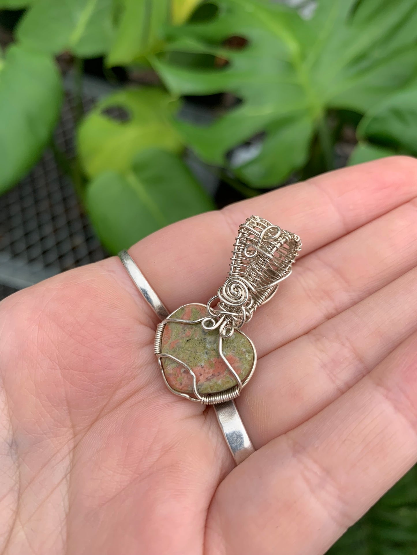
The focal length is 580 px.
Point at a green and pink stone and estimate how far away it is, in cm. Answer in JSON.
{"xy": [203, 354], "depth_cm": 14.4}
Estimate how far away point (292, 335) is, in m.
0.151
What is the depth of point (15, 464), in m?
0.135
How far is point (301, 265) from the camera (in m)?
0.162
